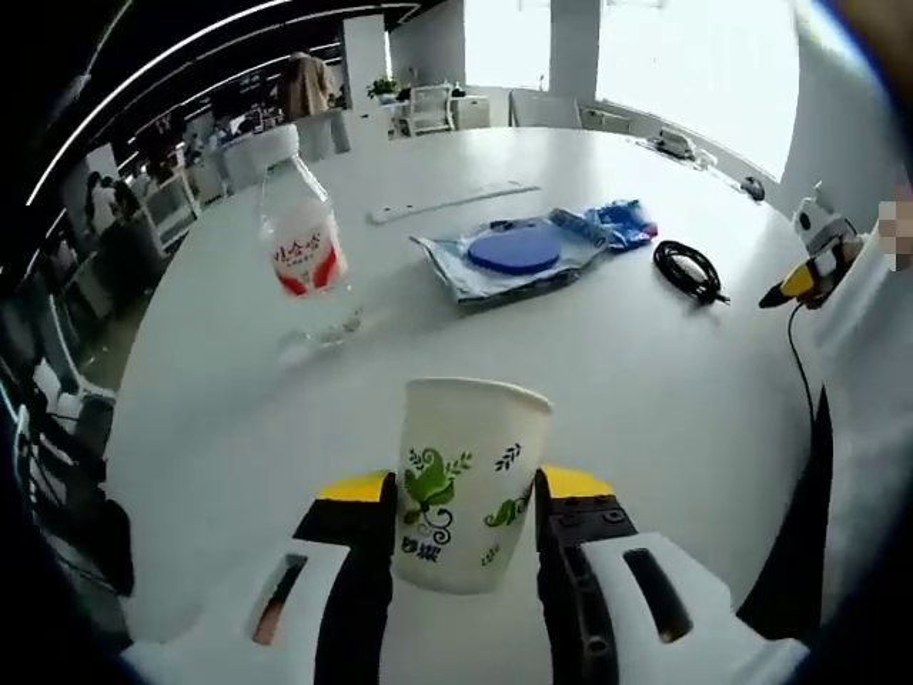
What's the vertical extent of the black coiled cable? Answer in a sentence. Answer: The black coiled cable stands 19mm high.
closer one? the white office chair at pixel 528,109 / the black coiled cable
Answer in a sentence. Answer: Out of the white office chair at pixel 528,109 and the black coiled cable, closest to the camera is the black coiled cable.
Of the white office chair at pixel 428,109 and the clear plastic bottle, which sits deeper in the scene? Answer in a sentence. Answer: Out of the white office chair at pixel 428,109 and the clear plastic bottle, the one further from the camera is the white office chair.
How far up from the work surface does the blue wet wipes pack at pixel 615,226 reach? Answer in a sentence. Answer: The blue wet wipes pack at pixel 615,226 stands 32mm high.
